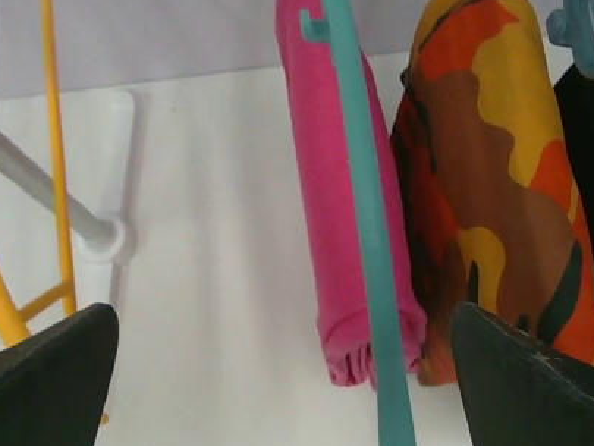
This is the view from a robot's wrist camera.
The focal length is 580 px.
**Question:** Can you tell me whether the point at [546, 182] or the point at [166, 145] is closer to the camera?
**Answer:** That's the point at [546, 182].

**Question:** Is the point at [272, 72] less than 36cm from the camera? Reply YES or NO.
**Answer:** NO

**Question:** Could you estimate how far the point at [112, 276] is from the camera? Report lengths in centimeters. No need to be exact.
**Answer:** That's 60cm.

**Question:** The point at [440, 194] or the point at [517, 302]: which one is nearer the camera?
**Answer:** It's the point at [517, 302].

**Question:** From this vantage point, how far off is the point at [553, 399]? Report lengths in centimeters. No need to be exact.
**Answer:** It's 9cm away.

